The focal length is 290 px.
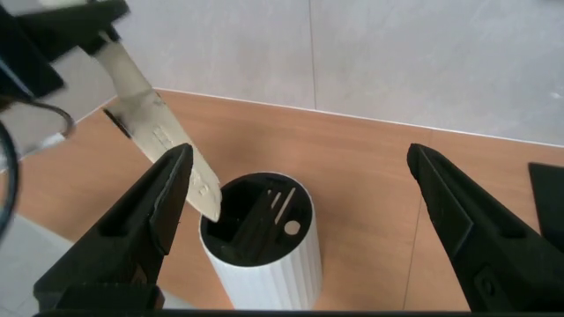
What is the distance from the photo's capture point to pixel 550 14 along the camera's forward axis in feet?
1.58

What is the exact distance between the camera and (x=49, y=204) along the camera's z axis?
0.78m

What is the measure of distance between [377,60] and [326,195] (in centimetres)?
33.5

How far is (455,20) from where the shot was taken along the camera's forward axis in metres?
0.55

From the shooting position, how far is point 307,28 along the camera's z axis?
689 millimetres

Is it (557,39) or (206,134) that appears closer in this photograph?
(557,39)

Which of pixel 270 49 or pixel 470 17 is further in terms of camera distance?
pixel 270 49

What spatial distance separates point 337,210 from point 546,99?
0.47 m

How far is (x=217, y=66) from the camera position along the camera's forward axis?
906mm

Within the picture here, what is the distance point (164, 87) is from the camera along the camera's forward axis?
1107mm

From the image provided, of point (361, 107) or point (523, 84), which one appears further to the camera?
point (361, 107)

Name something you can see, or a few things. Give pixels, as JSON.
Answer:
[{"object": "pale blade", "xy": [158, 132]}]

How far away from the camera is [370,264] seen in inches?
20.13

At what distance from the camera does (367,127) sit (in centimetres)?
79.6

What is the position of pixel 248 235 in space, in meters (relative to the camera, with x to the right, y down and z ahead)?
(-0.040, 0.097, 0.356)

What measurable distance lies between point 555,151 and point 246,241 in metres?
0.71

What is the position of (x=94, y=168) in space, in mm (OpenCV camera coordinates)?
(-571, 34, 870)

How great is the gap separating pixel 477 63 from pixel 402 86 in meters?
0.15
